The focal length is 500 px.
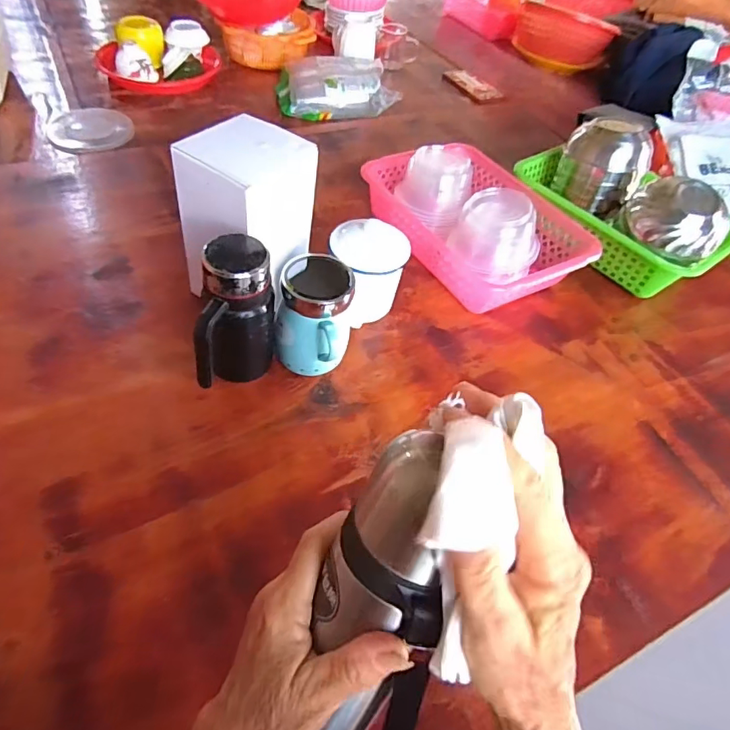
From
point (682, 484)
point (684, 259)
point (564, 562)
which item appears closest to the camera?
point (564, 562)

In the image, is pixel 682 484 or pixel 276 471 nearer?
pixel 276 471

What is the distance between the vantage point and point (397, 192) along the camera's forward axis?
28.85 inches

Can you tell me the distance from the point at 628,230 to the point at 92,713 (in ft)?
2.577

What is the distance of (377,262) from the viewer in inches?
22.88

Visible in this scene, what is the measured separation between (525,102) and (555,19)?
26.2 centimetres

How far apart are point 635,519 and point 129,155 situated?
88.9 centimetres

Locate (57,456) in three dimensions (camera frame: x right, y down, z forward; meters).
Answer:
(-0.305, 0.090, 0.473)

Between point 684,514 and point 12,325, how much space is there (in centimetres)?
76.8

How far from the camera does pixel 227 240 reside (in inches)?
18.85

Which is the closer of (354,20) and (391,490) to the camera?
(391,490)

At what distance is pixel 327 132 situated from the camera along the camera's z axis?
955 mm

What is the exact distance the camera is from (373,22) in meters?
1.106

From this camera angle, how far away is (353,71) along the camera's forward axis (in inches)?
39.09

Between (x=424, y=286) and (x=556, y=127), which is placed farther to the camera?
(x=556, y=127)

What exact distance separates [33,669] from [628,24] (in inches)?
63.05

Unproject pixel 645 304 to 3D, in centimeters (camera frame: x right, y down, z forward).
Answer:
(39.6, -8.8, 74.6)

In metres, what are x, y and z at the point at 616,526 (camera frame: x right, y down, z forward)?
(0.247, 0.159, 0.527)

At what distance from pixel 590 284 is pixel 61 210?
2.533ft

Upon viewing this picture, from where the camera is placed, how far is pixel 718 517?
1.779ft

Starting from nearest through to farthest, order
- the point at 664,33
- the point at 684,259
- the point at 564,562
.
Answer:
the point at 564,562 < the point at 684,259 < the point at 664,33

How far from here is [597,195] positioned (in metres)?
0.785

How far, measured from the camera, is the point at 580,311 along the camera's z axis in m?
0.712
